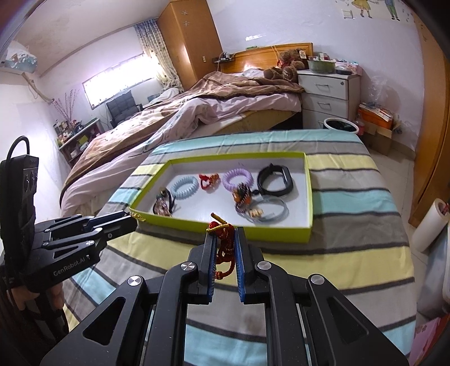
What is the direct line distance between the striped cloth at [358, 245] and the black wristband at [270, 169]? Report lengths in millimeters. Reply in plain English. The direct distance between the striped cloth at [358, 245] and the black wristband at [270, 169] works out to 183 mm.
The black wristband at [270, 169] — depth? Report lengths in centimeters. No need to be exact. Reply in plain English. The black wristband at [270, 169] appears at a camera distance of 28 cm.
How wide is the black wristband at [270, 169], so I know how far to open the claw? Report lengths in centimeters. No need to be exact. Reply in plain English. A gripper closing on the black wristband at [270, 169] needs an opening of about 6 cm.
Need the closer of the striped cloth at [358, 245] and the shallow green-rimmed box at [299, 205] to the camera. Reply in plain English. Of the striped cloth at [358, 245] and the shallow green-rimmed box at [299, 205], the one in front from the camera's view is the striped cloth.
